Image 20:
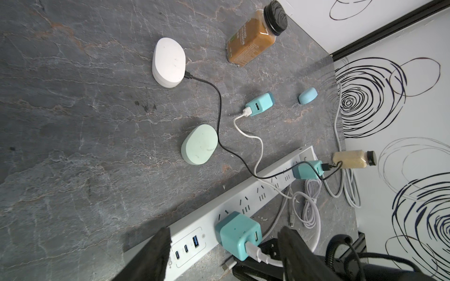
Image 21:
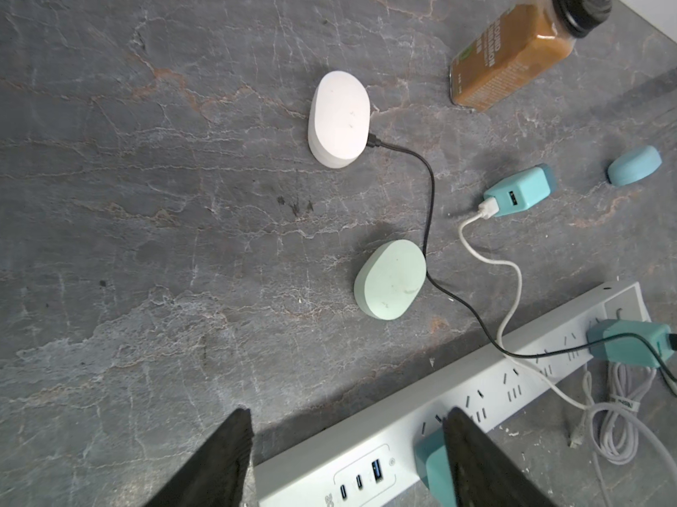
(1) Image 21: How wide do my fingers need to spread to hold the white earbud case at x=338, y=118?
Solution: Approximately 42mm.
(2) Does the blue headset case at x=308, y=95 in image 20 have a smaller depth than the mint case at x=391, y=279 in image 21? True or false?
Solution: False.
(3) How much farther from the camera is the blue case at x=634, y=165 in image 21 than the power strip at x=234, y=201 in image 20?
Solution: 106mm.
